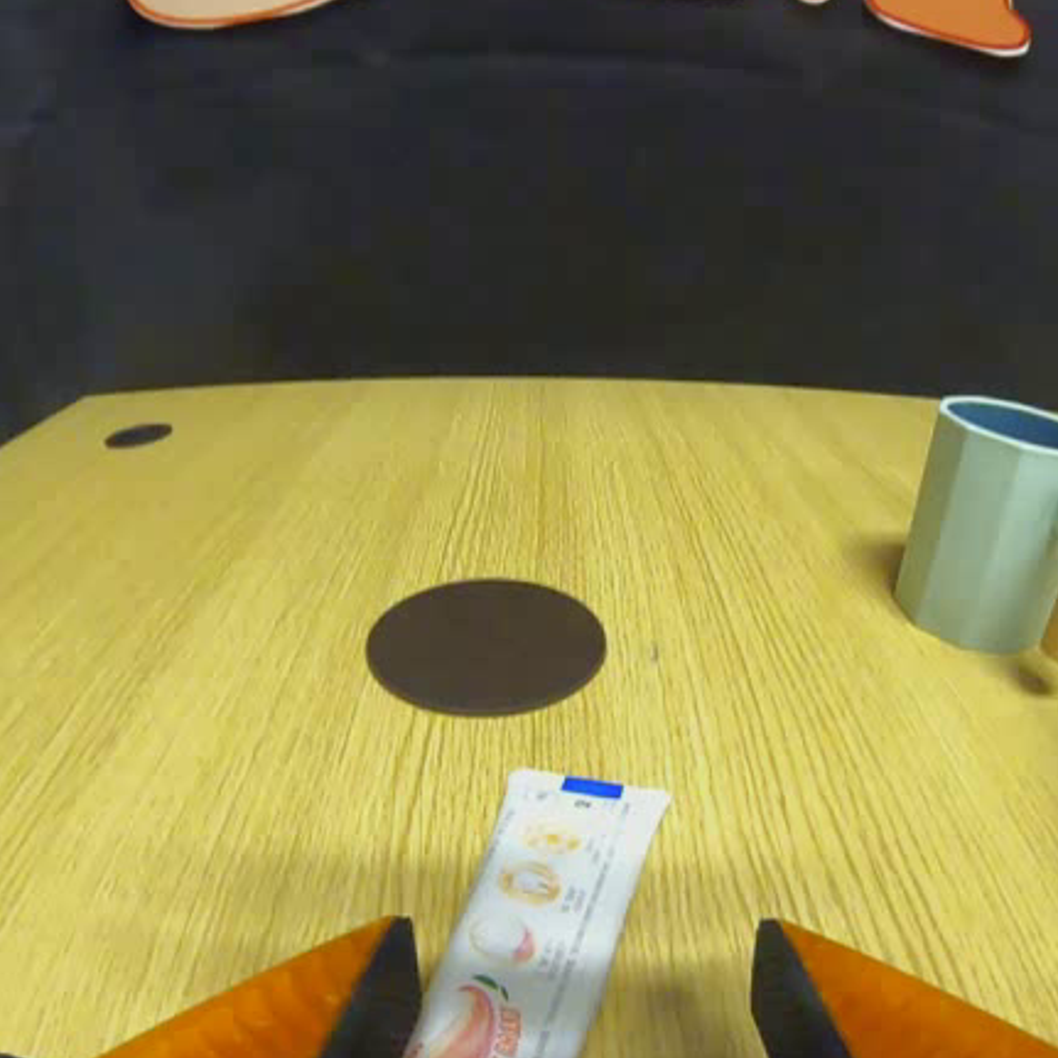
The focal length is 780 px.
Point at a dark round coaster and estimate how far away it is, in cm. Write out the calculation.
Location: (482, 644)
Edges: (366, 648), (605, 648)
Span in pixels = 605 - 366 = 239 px
Physical span ≈ 9.7 cm
Depth = focal length * physical span / span in pixels = 780 * 9.7 / 239 = 31.7 cm
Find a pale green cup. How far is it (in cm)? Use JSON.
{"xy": [1017, 460], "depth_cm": 27.6}
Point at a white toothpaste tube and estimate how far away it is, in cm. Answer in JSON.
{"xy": [516, 975], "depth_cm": 17.1}
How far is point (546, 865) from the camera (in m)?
0.207
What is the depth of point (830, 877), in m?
0.216
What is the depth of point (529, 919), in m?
0.189
